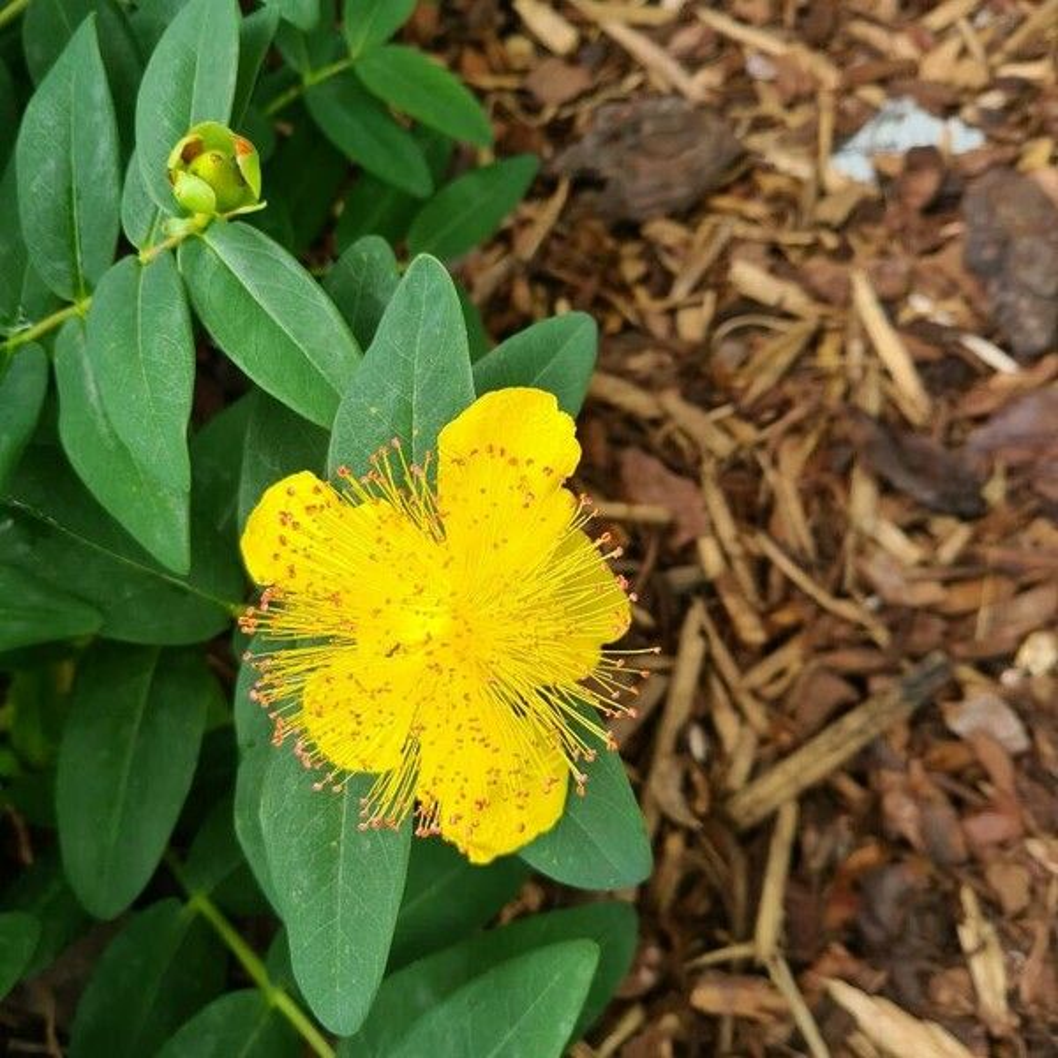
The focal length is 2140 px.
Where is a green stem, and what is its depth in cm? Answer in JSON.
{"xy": [251, 963], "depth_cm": 41.2}
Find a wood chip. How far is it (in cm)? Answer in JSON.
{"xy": [836, 743], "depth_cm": 47.7}
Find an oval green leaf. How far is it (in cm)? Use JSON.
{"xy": [332, 887], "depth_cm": 35.3}
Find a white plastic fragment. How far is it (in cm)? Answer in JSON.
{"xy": [901, 138], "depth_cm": 52.3}
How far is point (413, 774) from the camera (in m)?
0.365
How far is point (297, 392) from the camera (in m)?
0.345
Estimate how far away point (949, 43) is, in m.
0.530
